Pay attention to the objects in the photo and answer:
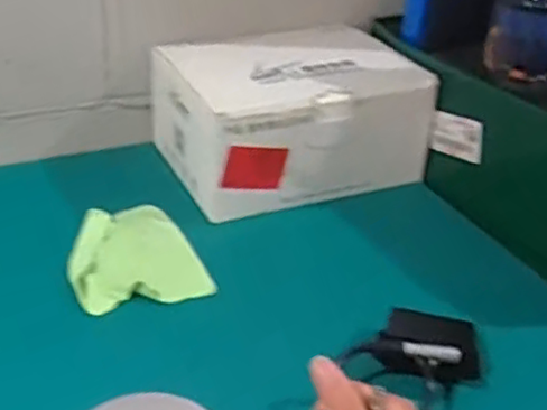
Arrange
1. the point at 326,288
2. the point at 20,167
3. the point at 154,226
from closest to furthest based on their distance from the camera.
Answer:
1. the point at 326,288
2. the point at 154,226
3. the point at 20,167

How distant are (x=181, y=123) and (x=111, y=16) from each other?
0.507 ft

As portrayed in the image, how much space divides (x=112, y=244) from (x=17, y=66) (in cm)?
24.7

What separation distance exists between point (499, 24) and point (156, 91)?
1.285 feet

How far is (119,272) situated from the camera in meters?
0.714

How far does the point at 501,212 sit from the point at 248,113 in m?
0.298

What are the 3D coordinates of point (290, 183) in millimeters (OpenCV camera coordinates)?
(18, -23, 822)

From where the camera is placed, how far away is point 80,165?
0.900 m

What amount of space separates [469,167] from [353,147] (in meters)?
0.132

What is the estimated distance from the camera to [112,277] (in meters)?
0.705

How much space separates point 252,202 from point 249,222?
0.85 inches

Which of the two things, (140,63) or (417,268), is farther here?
(140,63)

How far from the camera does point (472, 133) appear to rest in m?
0.835

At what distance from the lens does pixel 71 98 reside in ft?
2.942

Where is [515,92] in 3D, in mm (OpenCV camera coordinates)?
(242, -113, 784)

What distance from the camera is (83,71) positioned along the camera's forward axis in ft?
2.918

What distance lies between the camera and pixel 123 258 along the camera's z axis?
0.735 meters

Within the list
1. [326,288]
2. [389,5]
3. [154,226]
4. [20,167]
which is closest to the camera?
[326,288]

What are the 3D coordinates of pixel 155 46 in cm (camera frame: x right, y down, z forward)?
(-13.9, -18.7, 90.4)

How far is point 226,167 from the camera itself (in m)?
0.774

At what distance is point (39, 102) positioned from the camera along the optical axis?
88.1 cm

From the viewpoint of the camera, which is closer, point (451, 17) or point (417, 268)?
point (417, 268)

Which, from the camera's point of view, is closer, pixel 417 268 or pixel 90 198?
pixel 417 268
